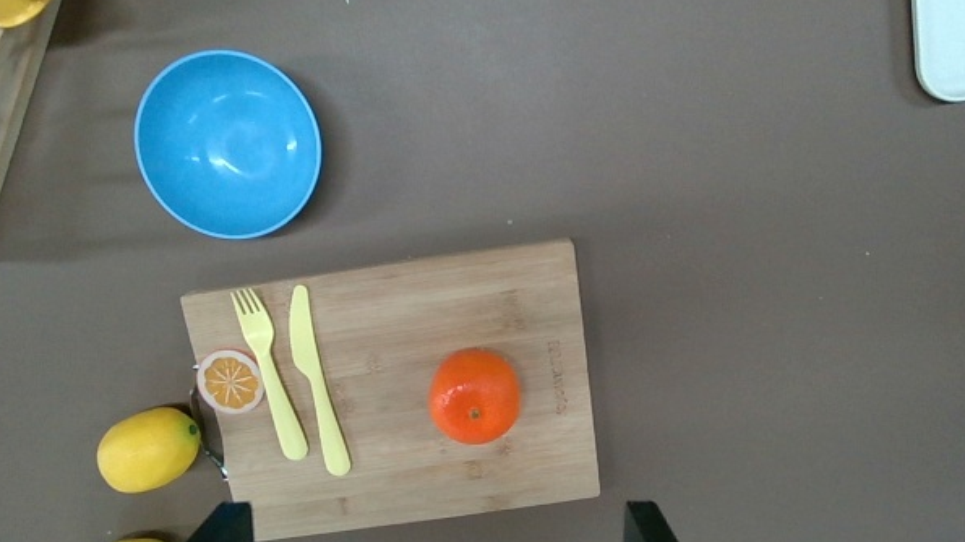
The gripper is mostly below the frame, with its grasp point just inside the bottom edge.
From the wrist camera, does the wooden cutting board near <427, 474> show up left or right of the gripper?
left

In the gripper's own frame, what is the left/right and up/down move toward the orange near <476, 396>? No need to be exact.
right: 0.01 m; down: 0.06 m

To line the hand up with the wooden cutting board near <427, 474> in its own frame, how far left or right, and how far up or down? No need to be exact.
left: 0.04 m; down: 0.15 m

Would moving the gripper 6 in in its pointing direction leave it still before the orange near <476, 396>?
yes

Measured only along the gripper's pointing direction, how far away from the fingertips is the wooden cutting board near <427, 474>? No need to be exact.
about 0.39 m

